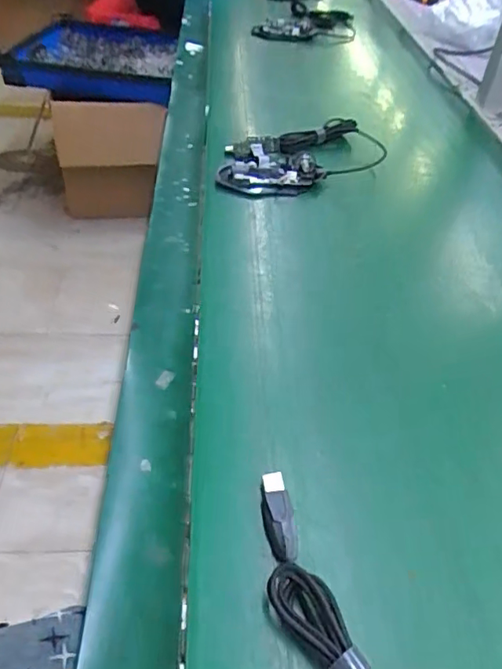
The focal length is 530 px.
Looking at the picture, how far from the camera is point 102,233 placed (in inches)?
66.92

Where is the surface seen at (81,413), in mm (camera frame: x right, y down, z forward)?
(-405, 189, 1269)

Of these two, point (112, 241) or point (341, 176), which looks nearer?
point (341, 176)

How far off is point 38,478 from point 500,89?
1098 mm

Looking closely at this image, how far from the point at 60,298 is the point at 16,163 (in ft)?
2.119

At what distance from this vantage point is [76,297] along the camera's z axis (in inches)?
62.19

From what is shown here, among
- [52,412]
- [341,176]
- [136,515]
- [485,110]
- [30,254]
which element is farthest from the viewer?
[30,254]

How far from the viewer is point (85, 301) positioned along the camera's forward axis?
5.094 ft

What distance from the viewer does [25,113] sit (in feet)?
7.089

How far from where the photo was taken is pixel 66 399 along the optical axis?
128.4 centimetres

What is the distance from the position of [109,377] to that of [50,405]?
6.09 inches

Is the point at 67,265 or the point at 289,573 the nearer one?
the point at 289,573

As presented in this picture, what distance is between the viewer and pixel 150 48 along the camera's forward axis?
1.553 metres

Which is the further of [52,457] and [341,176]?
[52,457]

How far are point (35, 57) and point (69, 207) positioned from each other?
0.481 meters

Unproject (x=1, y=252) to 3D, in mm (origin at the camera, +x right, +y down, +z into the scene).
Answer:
(-810, -267, 1723)

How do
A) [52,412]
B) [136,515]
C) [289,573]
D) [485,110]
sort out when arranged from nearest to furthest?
1. [289,573]
2. [136,515]
3. [485,110]
4. [52,412]

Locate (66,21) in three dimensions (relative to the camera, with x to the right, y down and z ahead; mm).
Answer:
(-561, -951, 1607)

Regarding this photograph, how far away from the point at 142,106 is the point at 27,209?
68.6 centimetres

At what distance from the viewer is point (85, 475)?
112.0 centimetres

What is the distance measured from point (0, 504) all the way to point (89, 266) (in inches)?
31.35

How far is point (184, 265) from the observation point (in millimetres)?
489

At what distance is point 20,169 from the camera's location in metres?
1.844
